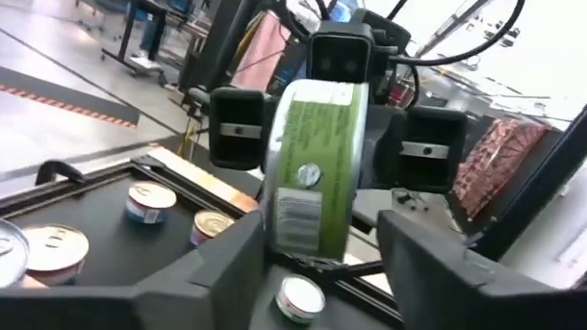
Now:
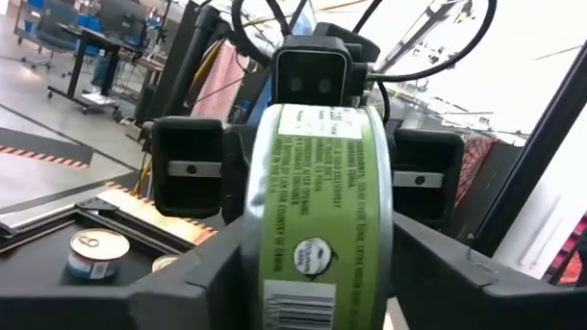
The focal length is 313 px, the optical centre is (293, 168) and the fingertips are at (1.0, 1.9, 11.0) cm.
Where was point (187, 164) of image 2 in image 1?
[234, 126]
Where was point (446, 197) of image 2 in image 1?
[450, 168]
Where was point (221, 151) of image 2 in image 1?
[262, 117]
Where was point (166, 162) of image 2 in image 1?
[219, 123]
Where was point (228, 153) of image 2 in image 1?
[267, 119]
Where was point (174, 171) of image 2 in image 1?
[225, 131]
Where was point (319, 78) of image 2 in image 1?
[345, 59]
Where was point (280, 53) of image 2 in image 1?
[314, 37]
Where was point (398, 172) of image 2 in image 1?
[408, 143]
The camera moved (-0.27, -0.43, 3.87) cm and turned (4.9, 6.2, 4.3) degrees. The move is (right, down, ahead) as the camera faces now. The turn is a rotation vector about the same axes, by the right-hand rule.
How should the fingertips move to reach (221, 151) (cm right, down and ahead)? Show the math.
In image 1: (262, 117)
Lens distortion: small
Without the rotation = (262, 117) rotated by (-4.9, -6.2, -4.3) degrees = (225, 147)
Disparity in x = 225 − 221 = 4 px, too small to triangulate
Depth ≈ 19.1 cm
Right of the camera = (x − centre x) × depth ÷ focal length = (221 − 293) × 19.1 ÷ 313 = -4.4 cm
Down from the camera = (y − centre y) × depth ÷ focal length = (151 − 168) × 19.1 ÷ 313 = -1.0 cm
From the fingertips = (right, down, depth) − fingertips = (-4.4, -1.0, 19.1) − (1.0, 1.9, 11.0) = (-5.4, -2.9, 8.1) cm
Would closing now pinch that exact spot? no
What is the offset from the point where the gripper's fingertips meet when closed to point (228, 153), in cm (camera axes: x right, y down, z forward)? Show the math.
In image 1: (267, 119)
Lens distortion: small
Without the rotation = (267, 119) rotated by (-4.9, -6.2, -4.3) degrees = (230, 149)
Disparity in y = 149 − 153 = -4 px, too small to triangulate
Depth ≈ 17.5 cm
Right of the camera = (x − centre x) × depth ÷ focal length = (228 − 293) × 17.5 ÷ 313 = -3.6 cm
Down from the camera = (y − centre y) × depth ÷ focal length = (153 − 168) × 17.5 ÷ 313 = -0.8 cm
From the fingertips = (right, down, depth) − fingertips = (-3.6, -0.8, 17.5) − (1.0, 1.9, 11.0) = (-4.6, -2.7, 6.5) cm
Would closing now pinch that exact spot? no
